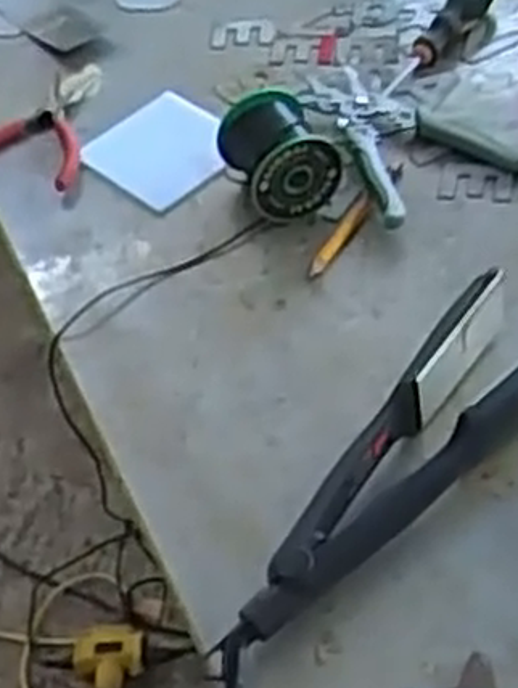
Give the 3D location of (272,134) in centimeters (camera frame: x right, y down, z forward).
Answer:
(1.0, -15.1, 86.6)

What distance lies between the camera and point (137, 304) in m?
0.85

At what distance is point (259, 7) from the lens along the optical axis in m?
1.08

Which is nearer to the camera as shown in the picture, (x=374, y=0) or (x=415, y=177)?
(x=415, y=177)

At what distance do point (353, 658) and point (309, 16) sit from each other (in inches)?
24.48

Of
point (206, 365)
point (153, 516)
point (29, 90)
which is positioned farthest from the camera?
point (29, 90)

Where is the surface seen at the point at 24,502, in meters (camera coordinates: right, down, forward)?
(-0.330, 0.225, 1.715)

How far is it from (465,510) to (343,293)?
0.653 feet

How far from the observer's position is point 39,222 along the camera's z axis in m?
0.91

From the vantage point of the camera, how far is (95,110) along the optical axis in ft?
3.32

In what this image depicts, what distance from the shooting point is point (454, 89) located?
97.6cm

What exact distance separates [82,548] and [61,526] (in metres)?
0.07

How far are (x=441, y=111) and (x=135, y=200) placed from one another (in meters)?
0.25

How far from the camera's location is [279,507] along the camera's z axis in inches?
27.78

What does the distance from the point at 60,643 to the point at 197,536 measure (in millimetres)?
877

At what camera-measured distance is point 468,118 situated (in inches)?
37.35

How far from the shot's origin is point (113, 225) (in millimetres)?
911

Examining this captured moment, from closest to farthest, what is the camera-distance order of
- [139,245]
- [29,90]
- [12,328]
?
[139,245] < [29,90] < [12,328]

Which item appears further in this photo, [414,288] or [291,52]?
[291,52]

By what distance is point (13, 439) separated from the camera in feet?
5.77

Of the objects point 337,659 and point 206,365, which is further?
point 206,365

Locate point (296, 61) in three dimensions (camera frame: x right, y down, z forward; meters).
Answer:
(0.033, -0.241, 1.029)

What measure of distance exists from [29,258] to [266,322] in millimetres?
188
